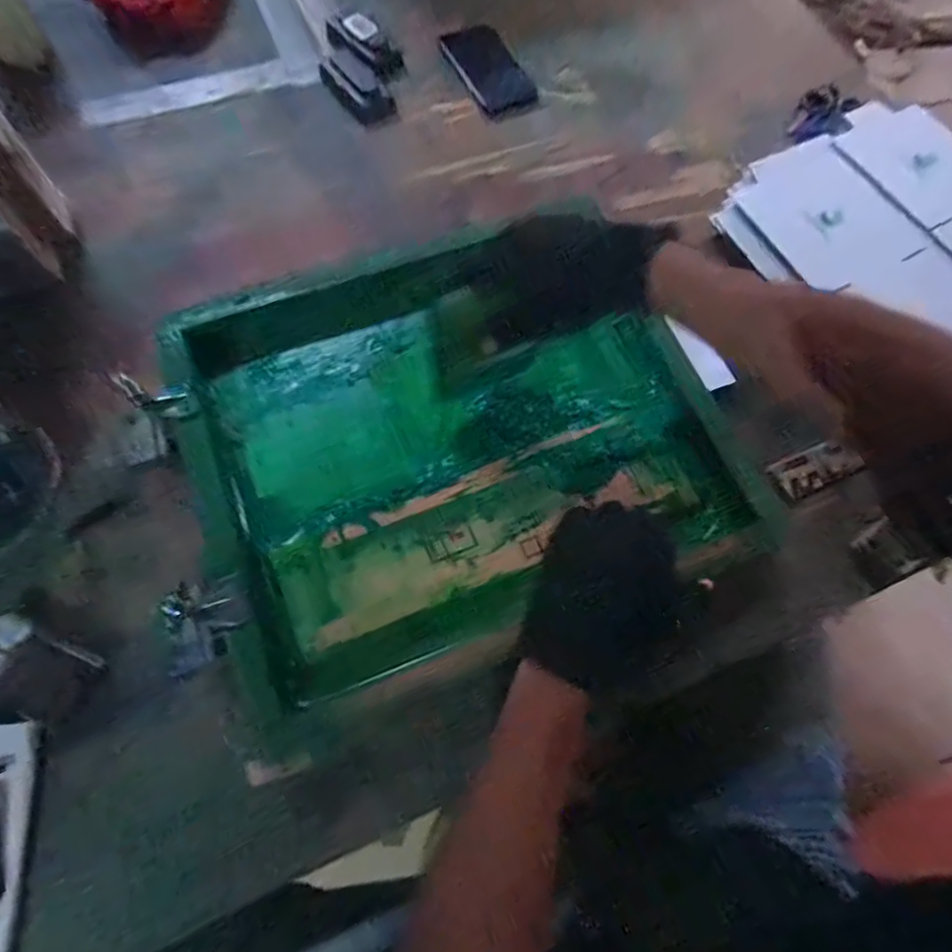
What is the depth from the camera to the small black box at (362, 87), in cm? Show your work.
Opposite edges: (325, 55), (388, 118)
Physical size across the view ≈ 10.9 cm
Size in the image = √((388 − 325)² + (118 − 55)²) = 89 px
Focal length ≈ 550 px
Depth = focal length × physical size / size in the image = 550 × 10.9 / 89 = 67.4 cm
